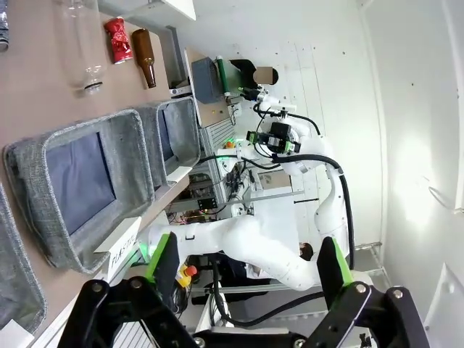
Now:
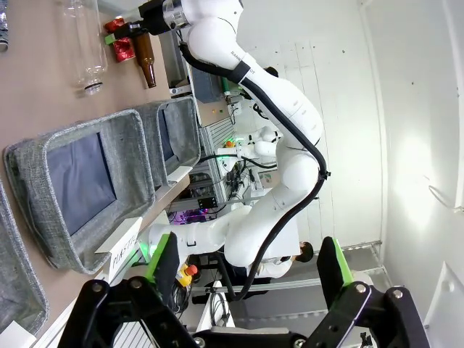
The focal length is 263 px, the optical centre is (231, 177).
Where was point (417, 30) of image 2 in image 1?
[417, 31]
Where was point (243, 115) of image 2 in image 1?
[243, 116]
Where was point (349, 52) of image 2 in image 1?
[349, 53]
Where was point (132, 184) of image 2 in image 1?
[131, 184]
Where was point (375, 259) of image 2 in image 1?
[375, 261]
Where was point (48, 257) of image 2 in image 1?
[47, 256]
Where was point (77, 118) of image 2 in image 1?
[77, 117]
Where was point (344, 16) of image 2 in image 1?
[344, 17]
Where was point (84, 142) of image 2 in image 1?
[84, 141]
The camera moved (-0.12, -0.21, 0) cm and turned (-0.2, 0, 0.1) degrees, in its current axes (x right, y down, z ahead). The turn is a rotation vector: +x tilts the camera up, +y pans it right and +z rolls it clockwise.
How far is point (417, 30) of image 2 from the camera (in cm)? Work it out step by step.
Same point in image 1: (417, 31)
Lens distortion: too large to triangulate
Estimated depth ≈ 163.1 cm
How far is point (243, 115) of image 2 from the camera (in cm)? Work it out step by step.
Same point in image 1: (243, 116)
Lens distortion: small
With the camera's turn undone = (243, 116) rotated by (0.2, 0, -0.1) degrees = (243, 115)
Shift in x = 243 − 243 = 0 px, too small to triangulate
Estimated depth ≈ 286.9 cm
